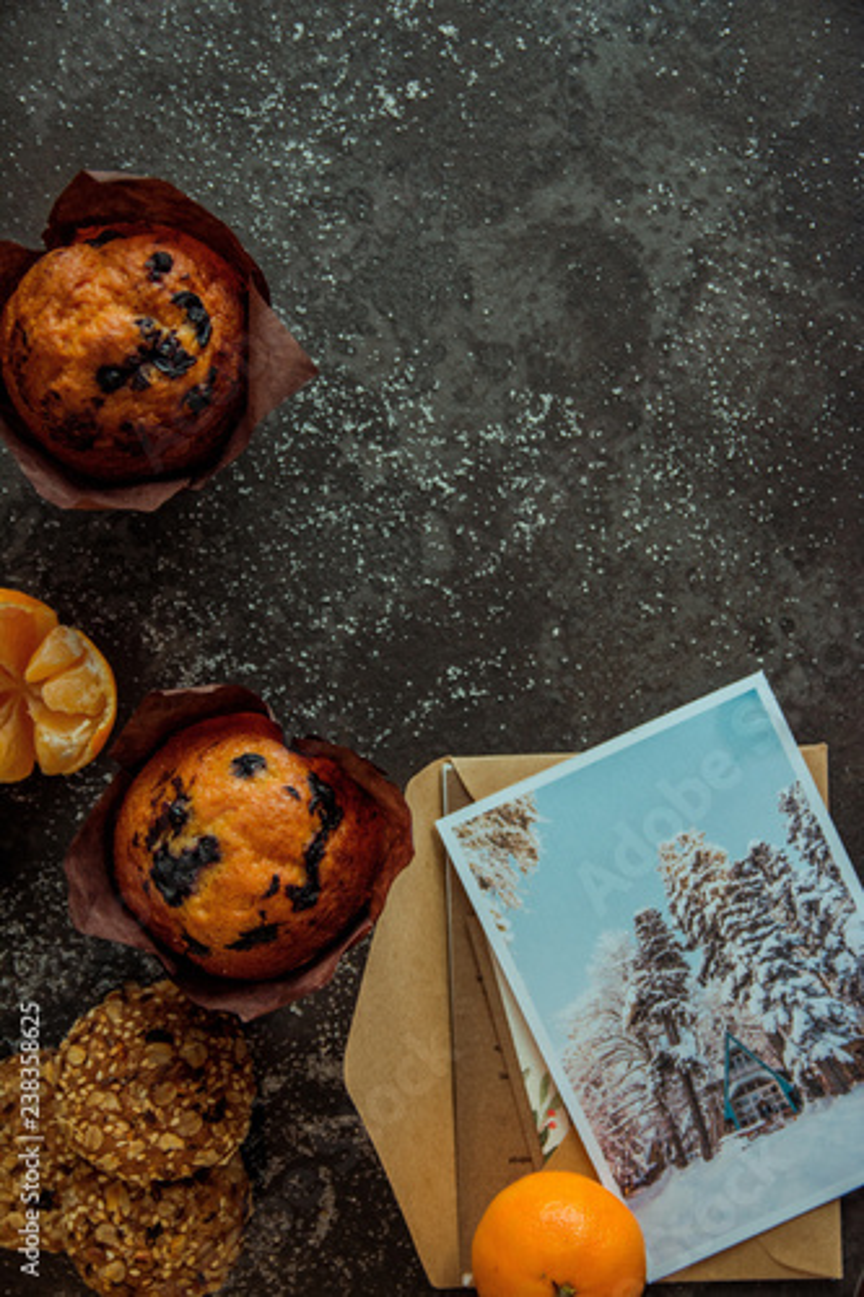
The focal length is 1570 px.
- Which is farther out, the brown paper muffin wrapper @ 125,927 or the kraft paper envelope?
- The kraft paper envelope
- Tell me the distance between the camera and pixel 294,286. No need to be exact. Spell it out.
- Fifty-one centimetres
- What's the length of the vector from the kraft paper envelope @ 424,1057 to the oat cookie @ 154,1085? No need to be exact. Spell it out.
- Nine centimetres
- So how far away from us is pixel 32,309 in this picture? No need to be exact. Spell it out.
- Forty-three centimetres
